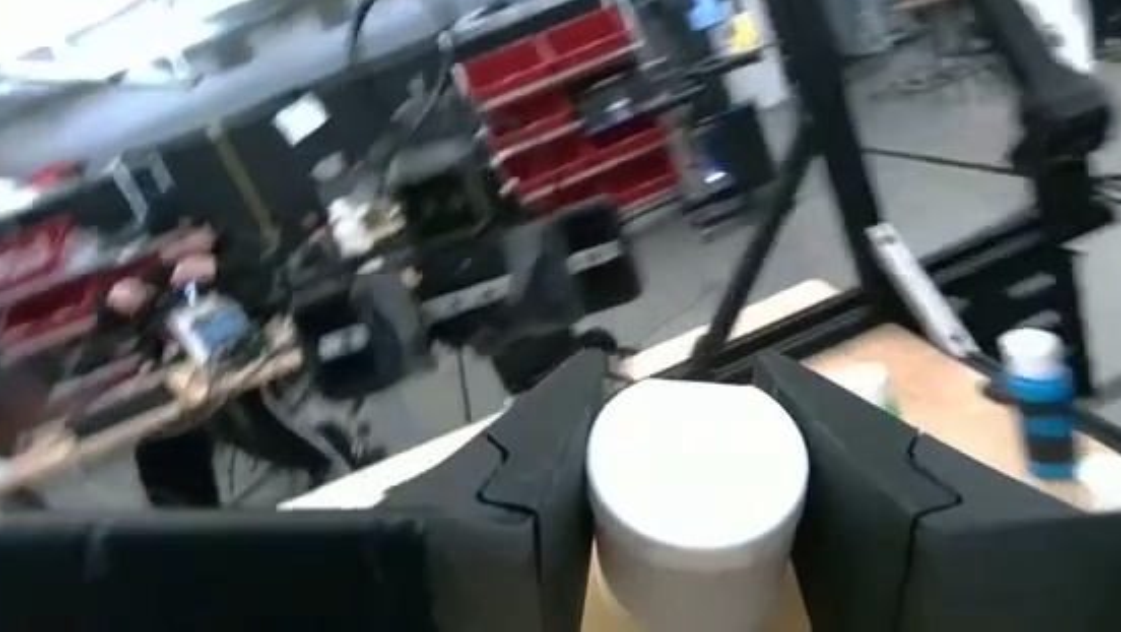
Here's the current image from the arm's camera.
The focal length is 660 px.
Quick check: width of the tall teal bottle?
=> 1.3 inches
